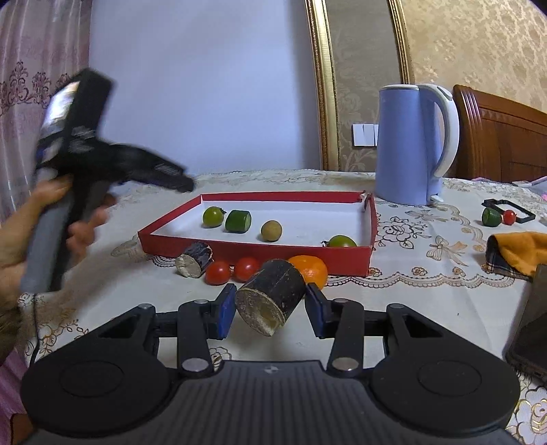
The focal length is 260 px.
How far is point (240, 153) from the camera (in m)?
1.11
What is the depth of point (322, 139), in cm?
94.3
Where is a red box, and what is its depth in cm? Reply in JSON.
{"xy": [310, 217], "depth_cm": 41.1}
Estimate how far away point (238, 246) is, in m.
0.28
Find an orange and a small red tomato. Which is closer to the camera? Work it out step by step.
Orange: at (312, 268), depth ≈ 22.9 cm
Small red tomato: at (217, 274), depth ≈ 26.2 cm
Compare the depths: 22.9 < 26.2
Closer to the camera: orange
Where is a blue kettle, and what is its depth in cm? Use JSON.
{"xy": [413, 161], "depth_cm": 40.6}
